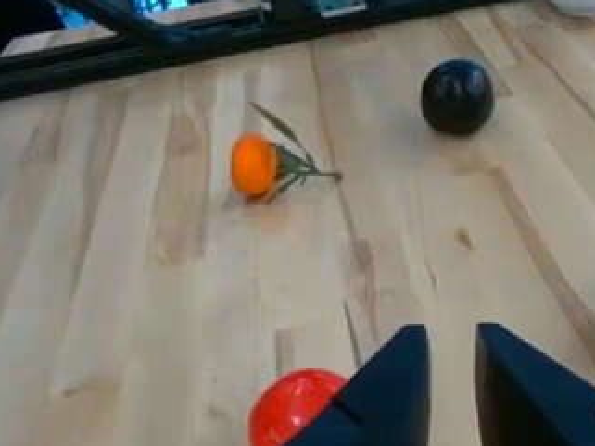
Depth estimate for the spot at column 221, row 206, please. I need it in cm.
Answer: 46.9 cm
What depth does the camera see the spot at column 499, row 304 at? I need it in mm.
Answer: 334 mm
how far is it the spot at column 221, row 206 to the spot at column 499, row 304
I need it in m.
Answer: 0.225 m
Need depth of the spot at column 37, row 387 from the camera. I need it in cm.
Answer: 37.1 cm
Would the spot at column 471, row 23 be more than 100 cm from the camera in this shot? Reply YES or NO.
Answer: NO
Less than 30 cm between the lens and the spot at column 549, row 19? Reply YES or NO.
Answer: NO
